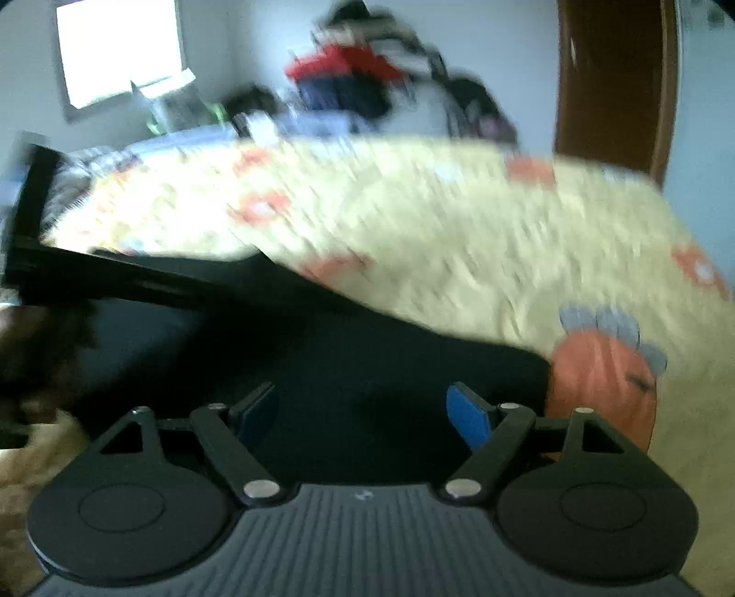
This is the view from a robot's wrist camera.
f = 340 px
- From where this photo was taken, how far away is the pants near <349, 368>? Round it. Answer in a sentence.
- The pants near <349, 368> lies at roughly 9 inches from the camera.
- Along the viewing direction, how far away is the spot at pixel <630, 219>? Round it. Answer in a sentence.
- The spot at pixel <630, 219> has a depth from the camera of 14 inches.
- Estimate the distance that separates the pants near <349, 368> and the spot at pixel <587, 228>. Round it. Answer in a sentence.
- distance from the pants near <349, 368> to the spot at pixel <587, 228> is roughly 13 inches
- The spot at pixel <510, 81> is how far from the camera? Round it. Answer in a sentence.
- The spot at pixel <510, 81> has a depth from the camera of 70 inches.
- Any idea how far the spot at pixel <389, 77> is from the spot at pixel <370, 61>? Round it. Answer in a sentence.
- Measured point to point, the spot at pixel <389, 77> and the spot at pixel <370, 61> are 6 inches apart.
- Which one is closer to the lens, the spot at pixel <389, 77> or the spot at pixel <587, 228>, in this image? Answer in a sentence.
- Of the spot at pixel <389, 77> and the spot at pixel <587, 228>, the camera is closer to the spot at pixel <587, 228>.
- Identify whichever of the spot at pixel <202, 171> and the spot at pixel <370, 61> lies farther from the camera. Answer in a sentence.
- Comparing how far the spot at pixel <202, 171> and the spot at pixel <370, 61> are from the camera, the farther is the spot at pixel <370, 61>.
